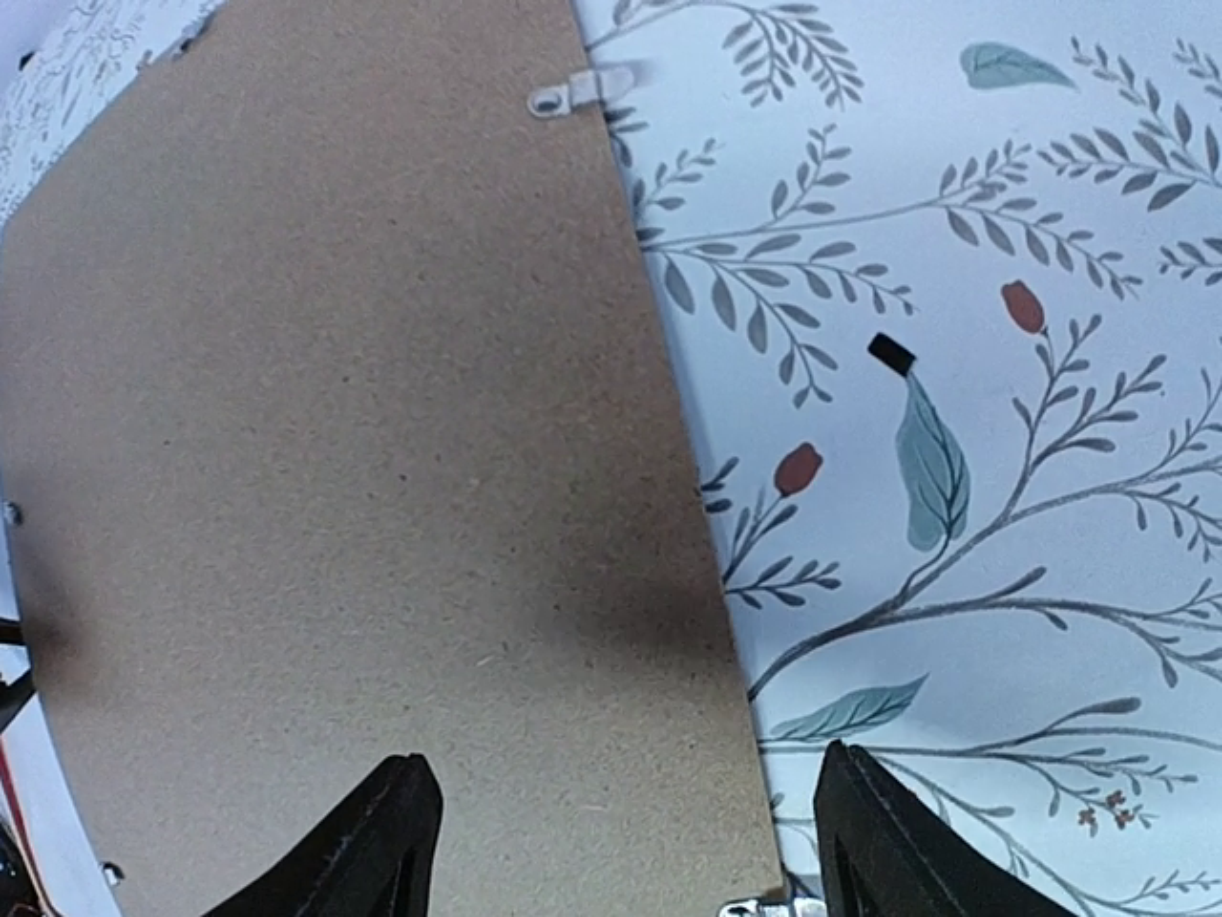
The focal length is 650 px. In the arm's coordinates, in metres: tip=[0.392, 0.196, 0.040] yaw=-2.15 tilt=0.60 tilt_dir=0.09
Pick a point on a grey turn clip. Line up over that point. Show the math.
Grey turn clip: at (608, 85)
Going straight down, the gripper lands at: (673, 731)
Error right in the image: about -0.011 m
Error up in the image: about 0.132 m
Image right, in the arm's axes = (cos(yaw), sin(yaw)) = (cos(-2.15), sin(-2.15)) = (-0.547, -0.837)
Image up, in the arm's axes = (-sin(yaw), cos(yaw)) = (0.837, -0.547)
Move = error right * image right + error up * image up = -0.011 * (-0.547, -0.837) + 0.132 * (0.837, -0.547) = (0.117, -0.063) m
New position = tip + move = (0.392, 0.196) + (0.117, -0.063) = (0.509, 0.133) m
Distance to move = sqrt(0.117^2 + (-0.063)^2) = 0.133 m
Already lined up (within 0.02 m)? 0.133 >= 0.02, so no
